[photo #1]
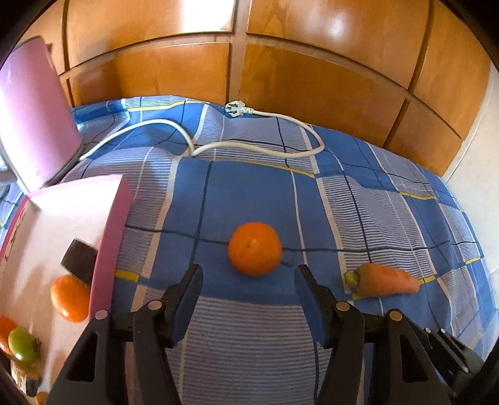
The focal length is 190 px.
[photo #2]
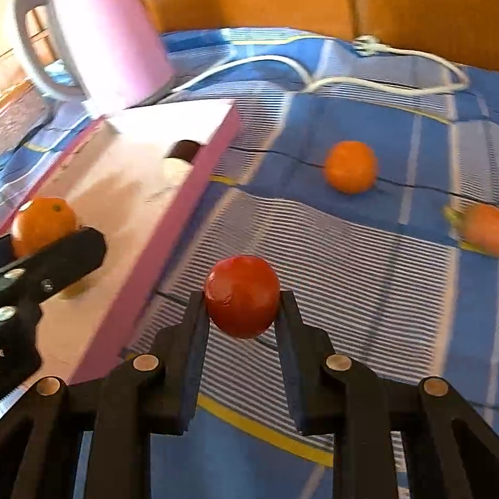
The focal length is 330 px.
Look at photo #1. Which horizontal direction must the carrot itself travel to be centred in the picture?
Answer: Left
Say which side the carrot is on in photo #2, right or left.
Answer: Right
